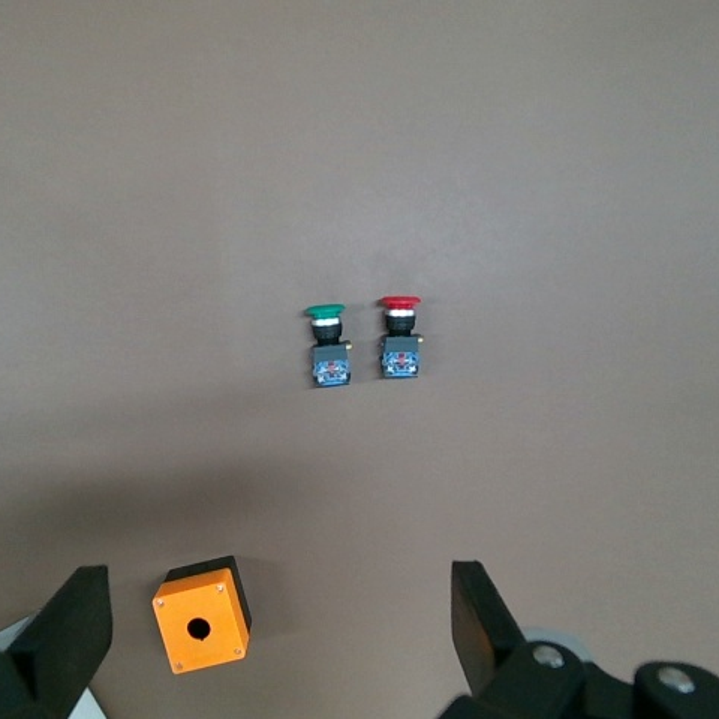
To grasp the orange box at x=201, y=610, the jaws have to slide left.
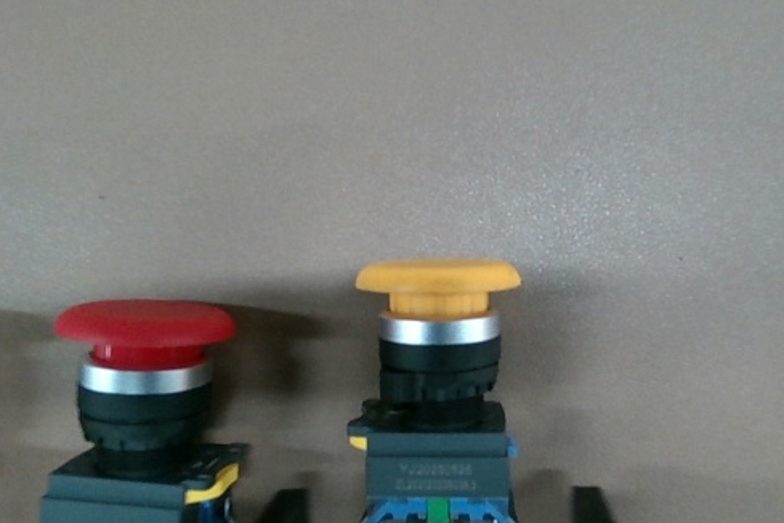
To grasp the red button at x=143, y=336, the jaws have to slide left.
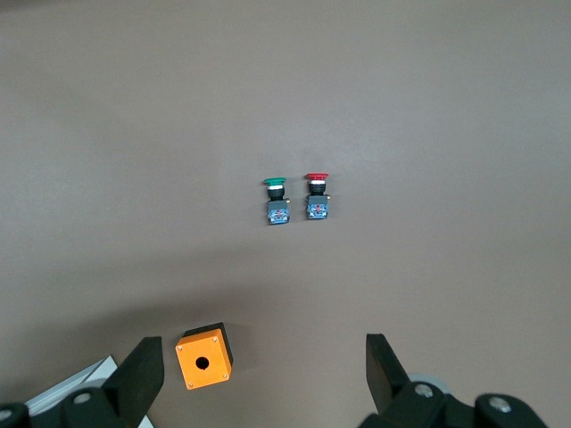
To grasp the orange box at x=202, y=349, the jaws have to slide left.
